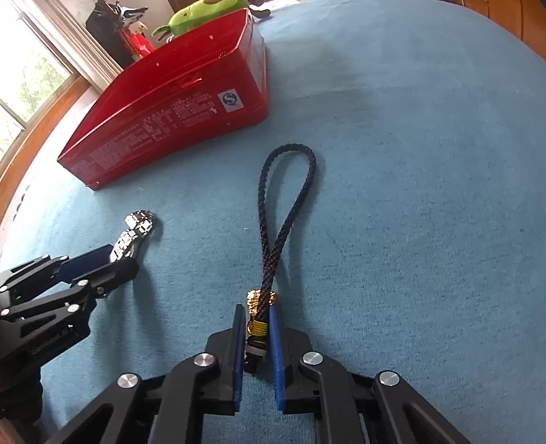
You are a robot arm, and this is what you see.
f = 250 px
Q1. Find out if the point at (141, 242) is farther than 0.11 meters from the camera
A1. yes

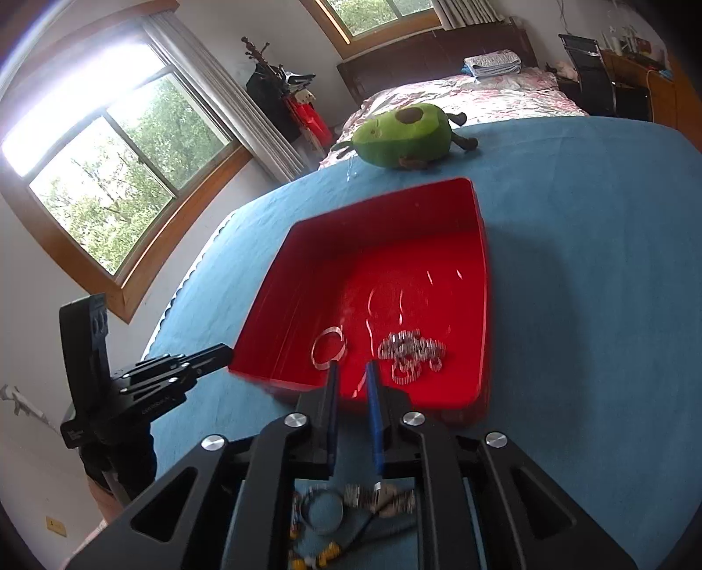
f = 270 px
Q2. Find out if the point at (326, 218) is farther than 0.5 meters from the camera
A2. no

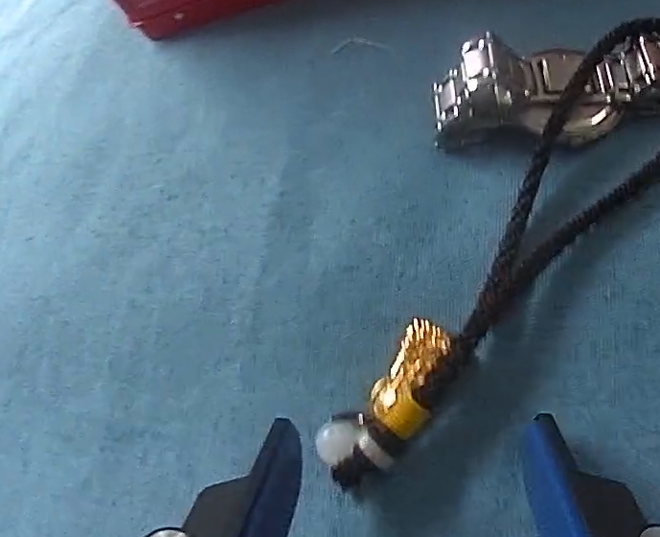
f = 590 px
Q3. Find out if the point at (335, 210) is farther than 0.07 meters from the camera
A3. yes

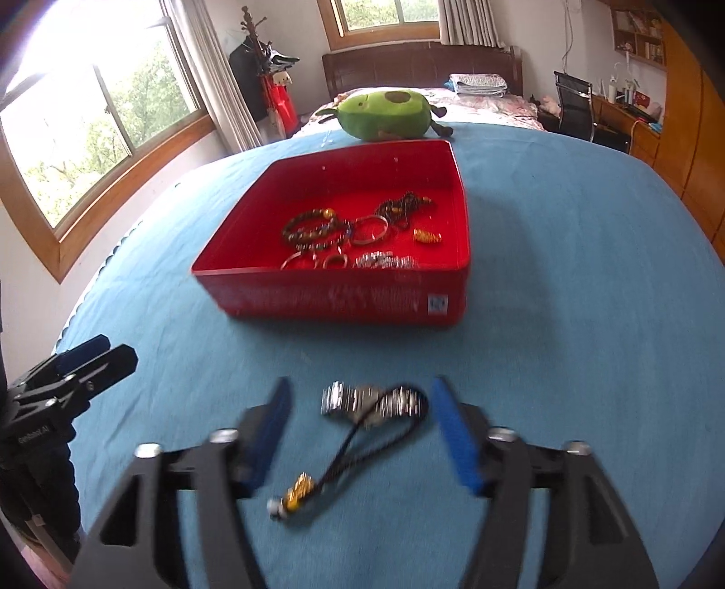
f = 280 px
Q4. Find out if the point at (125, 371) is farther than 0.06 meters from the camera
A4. yes

